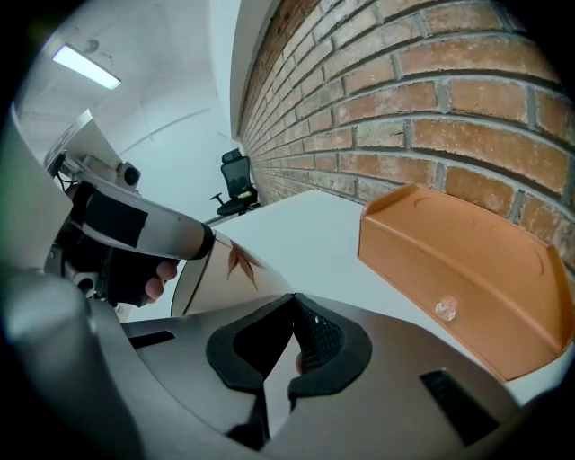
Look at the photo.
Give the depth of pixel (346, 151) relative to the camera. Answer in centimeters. 28.2 cm
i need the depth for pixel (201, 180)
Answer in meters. 2.141 m
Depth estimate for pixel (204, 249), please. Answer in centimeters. 6.9 cm
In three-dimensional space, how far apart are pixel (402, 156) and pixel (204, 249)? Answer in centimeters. 28.6 cm
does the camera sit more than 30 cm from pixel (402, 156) No
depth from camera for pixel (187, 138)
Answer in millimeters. 1753 mm
